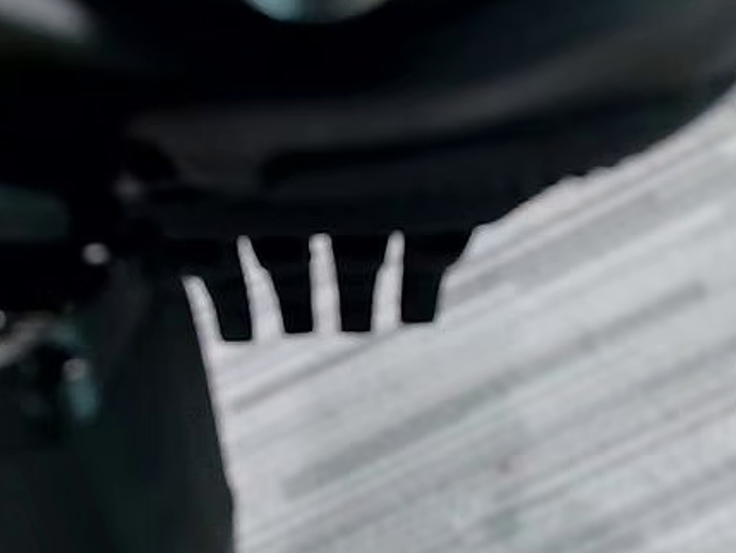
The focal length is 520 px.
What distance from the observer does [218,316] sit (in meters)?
0.131

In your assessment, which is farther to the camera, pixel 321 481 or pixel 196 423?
pixel 321 481

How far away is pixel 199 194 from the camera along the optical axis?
6.4 centimetres

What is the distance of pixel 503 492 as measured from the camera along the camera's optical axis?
1.827 feet

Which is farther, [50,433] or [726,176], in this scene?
[726,176]

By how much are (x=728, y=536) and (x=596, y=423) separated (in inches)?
6.37

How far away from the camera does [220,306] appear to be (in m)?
0.127

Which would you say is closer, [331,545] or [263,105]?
[263,105]

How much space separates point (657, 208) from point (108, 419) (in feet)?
2.419

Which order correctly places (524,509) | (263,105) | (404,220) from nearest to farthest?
(263,105) < (404,220) < (524,509)

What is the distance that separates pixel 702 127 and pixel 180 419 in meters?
0.820

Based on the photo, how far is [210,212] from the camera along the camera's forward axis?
68 millimetres

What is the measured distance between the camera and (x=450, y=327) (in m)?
0.647

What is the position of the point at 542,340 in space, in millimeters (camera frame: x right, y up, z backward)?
(209, -78, -624)

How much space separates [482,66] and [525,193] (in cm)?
2.3

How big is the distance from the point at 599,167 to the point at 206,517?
0.275 ft

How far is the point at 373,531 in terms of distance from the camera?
0.558 meters

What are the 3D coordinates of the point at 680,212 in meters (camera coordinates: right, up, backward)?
(0.387, 0.077, -0.673)

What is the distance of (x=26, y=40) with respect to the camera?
0.046 meters

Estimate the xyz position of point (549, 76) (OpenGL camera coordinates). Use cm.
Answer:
(1.8, 1.9, -5.3)

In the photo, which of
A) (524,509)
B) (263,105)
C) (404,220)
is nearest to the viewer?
(263,105)

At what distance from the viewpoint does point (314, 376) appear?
2.115 ft

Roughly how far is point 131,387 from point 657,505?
2.026ft
